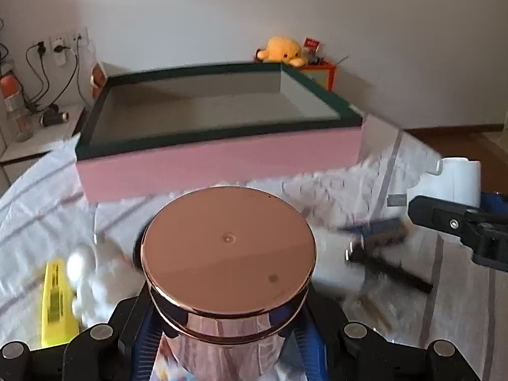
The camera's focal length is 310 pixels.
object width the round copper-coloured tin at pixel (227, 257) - 4.7 cm
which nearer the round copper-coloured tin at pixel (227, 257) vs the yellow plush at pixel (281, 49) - the round copper-coloured tin
